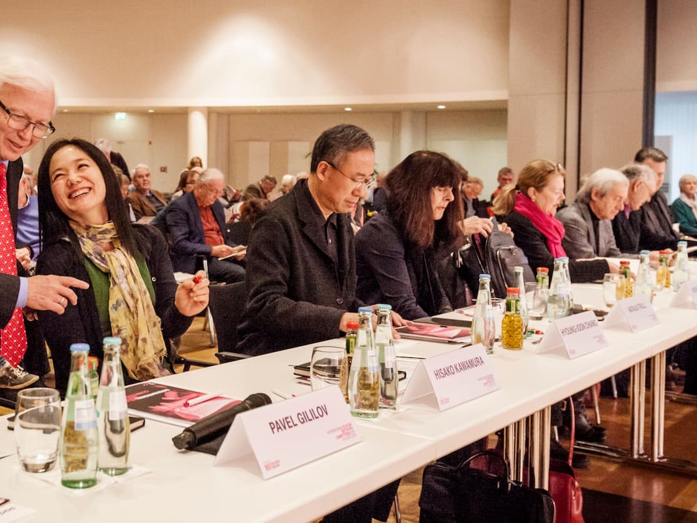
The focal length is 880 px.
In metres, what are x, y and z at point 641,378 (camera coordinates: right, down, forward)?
(1.18, 0.47, 3.63)

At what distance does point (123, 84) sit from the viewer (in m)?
13.8

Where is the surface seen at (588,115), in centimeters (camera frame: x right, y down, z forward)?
(307, -187, 1154)

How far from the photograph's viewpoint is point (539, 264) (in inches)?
185

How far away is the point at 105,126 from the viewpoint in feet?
50.8

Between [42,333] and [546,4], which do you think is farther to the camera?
[546,4]

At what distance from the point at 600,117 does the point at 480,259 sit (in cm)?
809

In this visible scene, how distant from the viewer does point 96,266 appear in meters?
2.53

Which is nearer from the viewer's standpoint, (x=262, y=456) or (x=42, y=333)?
(x=262, y=456)

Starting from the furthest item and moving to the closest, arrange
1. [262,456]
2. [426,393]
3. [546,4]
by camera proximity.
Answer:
[546,4] > [426,393] > [262,456]

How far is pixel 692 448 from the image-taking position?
422 cm

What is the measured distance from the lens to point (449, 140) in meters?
14.5

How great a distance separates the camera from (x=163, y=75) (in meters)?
13.7

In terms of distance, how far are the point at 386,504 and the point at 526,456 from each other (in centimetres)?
48

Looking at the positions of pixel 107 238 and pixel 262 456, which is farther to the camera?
pixel 107 238

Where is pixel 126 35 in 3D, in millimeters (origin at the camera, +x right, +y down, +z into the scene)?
(-3478, -3549, 13666)

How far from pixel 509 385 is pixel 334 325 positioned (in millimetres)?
593

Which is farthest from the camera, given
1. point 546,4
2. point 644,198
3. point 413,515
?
point 546,4

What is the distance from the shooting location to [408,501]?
3.27 meters

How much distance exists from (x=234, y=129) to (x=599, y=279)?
11248 millimetres

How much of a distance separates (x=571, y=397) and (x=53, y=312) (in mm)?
2382

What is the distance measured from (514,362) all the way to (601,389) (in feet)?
9.75

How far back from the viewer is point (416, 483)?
3464mm
